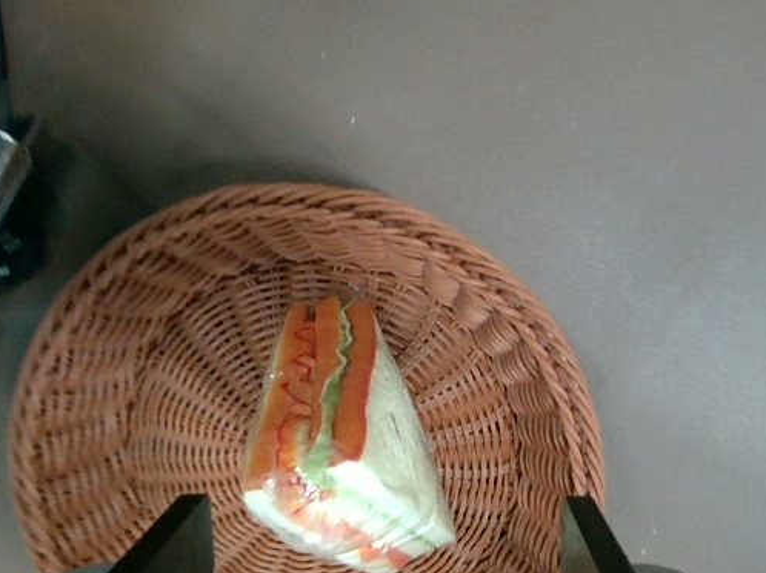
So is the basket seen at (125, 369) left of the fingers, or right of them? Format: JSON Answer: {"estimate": "left"}
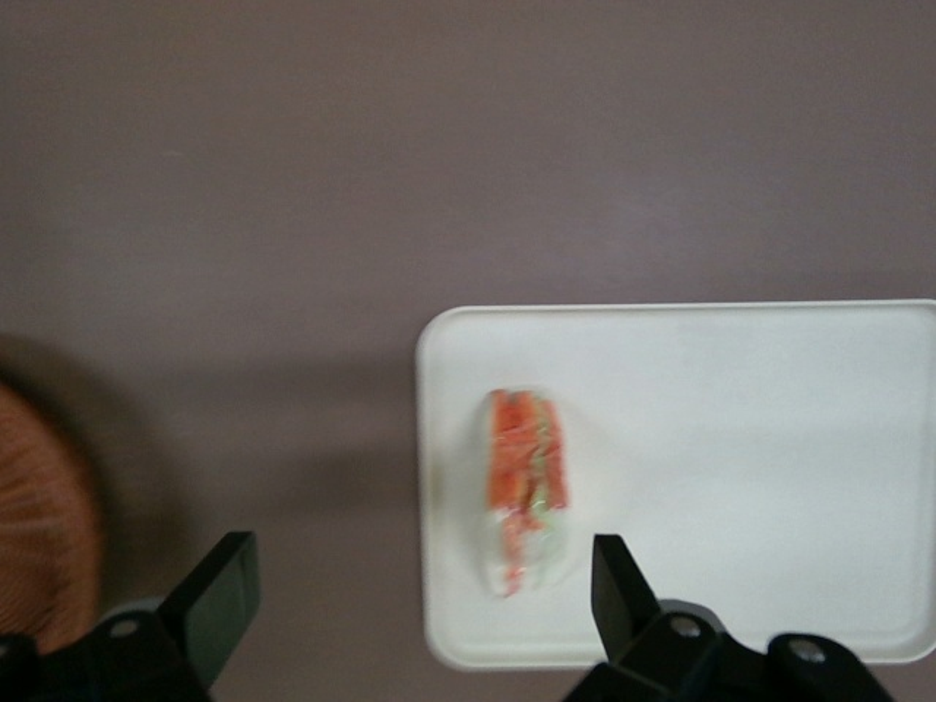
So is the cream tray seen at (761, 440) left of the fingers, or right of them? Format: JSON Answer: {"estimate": "right"}
